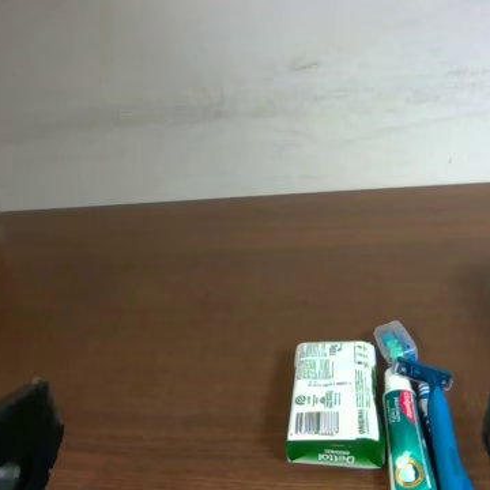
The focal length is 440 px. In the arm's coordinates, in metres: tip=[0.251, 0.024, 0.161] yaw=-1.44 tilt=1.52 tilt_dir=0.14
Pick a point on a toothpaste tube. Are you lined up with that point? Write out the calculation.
Toothpaste tube: pixel (402, 447)
Where the gripper would land if lowered straight down: below the image
Offset right in the image ≈ 0.057 m
Offset up in the image ≈ 0.097 m
Image right, in the arm's axes = (cos(yaw), sin(yaw)) = (cos(-1.44), sin(-1.44)) = (0.130, -0.991)
Image up, in the arm's axes = (-sin(yaw), cos(yaw)) = (0.991, 0.130)
Move = offset right · image right + offset up · image up = 0.057 · (0.130, -0.991) + 0.097 · (0.991, 0.130) = (0.104, -0.044) m
New position = tip + move = (0.251, 0.024) + (0.104, -0.044) = (0.355, -0.020) m
Length of the move = √(0.104² + (-0.044)²) = 0.113 m
Lined up (within 0.02 m)? 0.113 ≥ 0.02, so no
